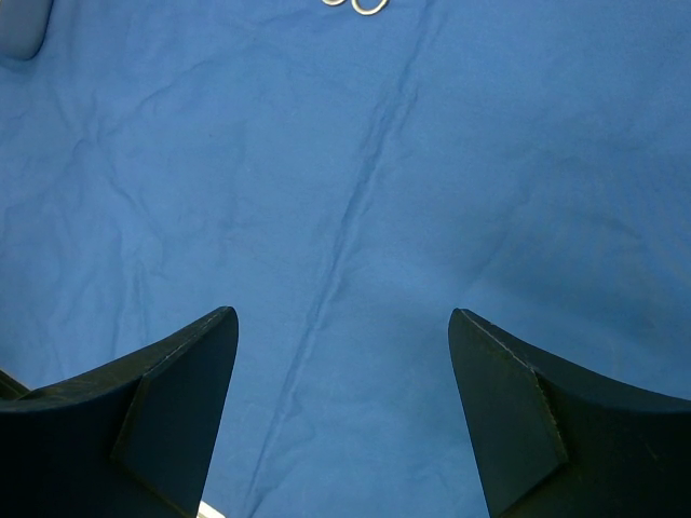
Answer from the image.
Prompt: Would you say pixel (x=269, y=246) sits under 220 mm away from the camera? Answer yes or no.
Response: no

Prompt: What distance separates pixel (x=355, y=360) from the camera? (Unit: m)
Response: 0.307 m

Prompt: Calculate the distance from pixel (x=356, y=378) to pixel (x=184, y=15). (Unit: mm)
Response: 304 mm

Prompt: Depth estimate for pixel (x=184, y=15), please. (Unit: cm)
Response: 32.3 cm

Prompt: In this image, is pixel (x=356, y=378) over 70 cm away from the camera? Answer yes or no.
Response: no

